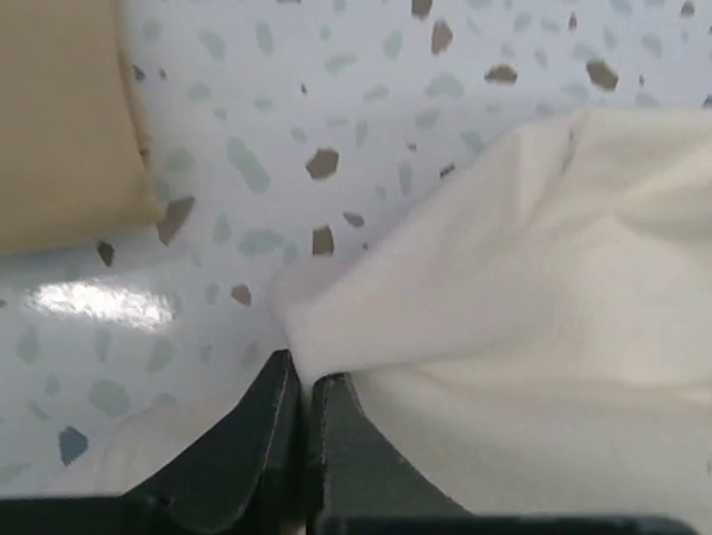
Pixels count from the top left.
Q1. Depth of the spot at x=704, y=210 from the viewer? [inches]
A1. About 11.1 in

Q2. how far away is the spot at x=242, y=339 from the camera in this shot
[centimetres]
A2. About 31.8 cm

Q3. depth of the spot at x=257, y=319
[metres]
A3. About 0.321 m

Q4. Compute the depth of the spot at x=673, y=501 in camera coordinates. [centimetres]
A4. About 27.4 cm

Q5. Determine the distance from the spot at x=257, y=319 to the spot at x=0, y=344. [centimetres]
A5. About 11.8 cm

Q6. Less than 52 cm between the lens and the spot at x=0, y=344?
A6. Yes

